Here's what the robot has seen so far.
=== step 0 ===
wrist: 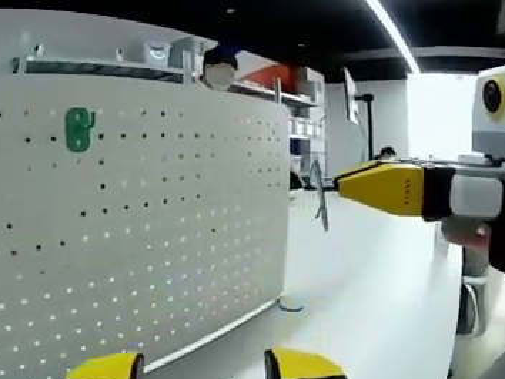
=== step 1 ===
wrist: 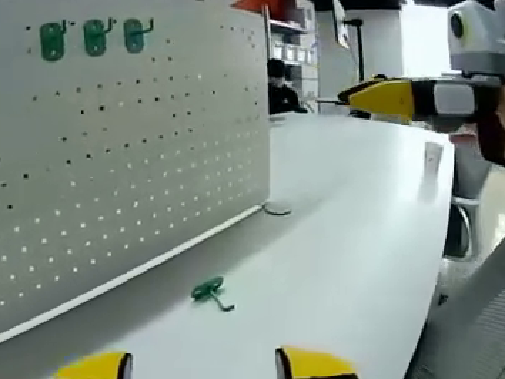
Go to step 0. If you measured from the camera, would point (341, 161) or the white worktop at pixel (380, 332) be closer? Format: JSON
{"value": "white worktop at pixel (380, 332)"}

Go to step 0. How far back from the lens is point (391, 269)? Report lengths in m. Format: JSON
{"value_m": 0.71}

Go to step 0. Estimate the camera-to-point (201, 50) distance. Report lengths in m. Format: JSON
{"value_m": 2.92}

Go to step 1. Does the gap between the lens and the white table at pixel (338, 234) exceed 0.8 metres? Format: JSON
{"value": false}

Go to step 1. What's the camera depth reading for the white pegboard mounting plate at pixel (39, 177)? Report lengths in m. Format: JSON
{"value_m": 0.26}

